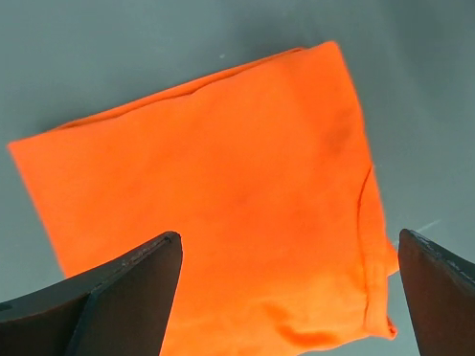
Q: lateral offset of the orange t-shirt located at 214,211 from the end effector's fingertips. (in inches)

1.7 to the left

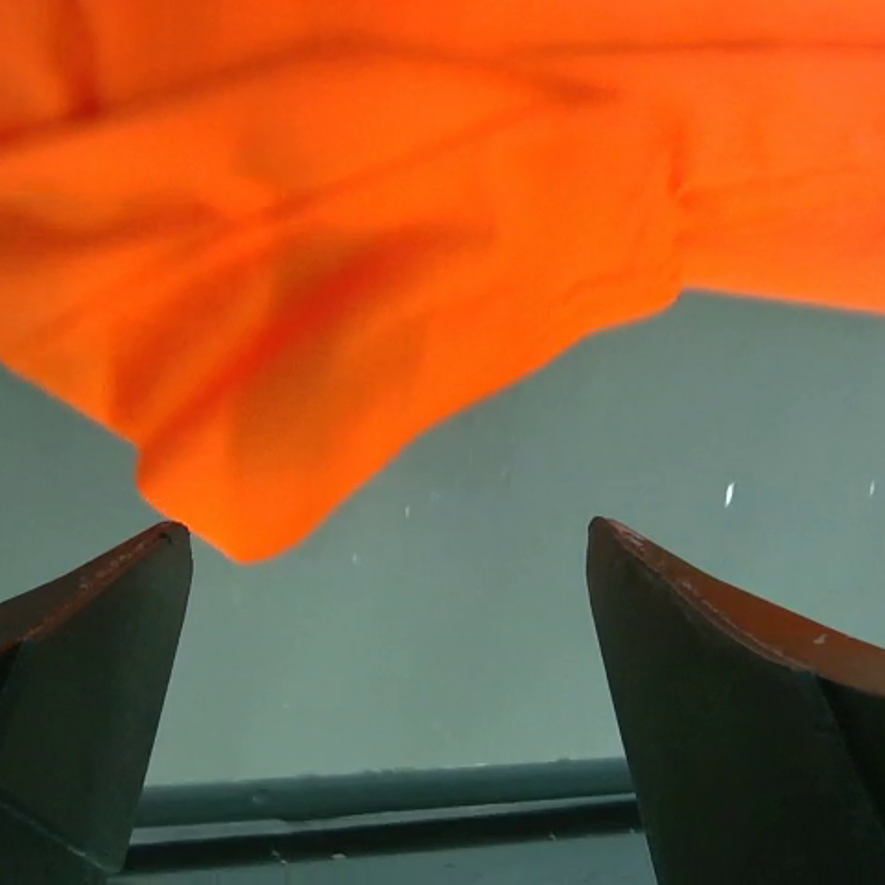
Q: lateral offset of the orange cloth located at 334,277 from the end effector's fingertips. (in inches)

0.5 to the left

